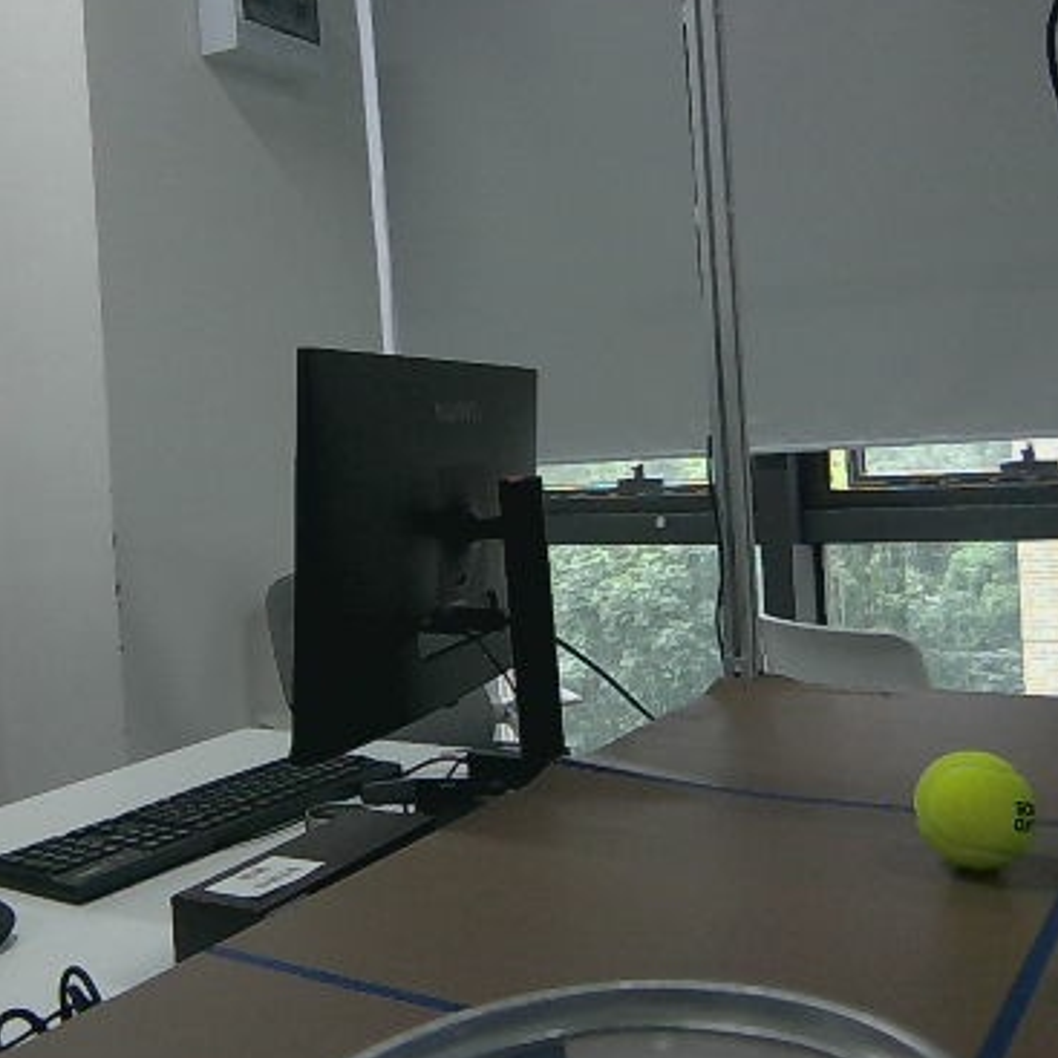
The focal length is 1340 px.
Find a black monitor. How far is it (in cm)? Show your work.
Position in the image: (422, 598)
Edges: (428, 358), (428, 713)
Size in the image = 713 - 358 = 355 px
Real size: about 31.3 cm
Distance = focal length * real size / size in the image = 1340 * 31.3 / 355 = 118.1 cm
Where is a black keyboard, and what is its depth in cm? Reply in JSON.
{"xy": [90, 863], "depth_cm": 117.6}
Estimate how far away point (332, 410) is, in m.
1.02
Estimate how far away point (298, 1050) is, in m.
0.61
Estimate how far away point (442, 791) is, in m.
1.23
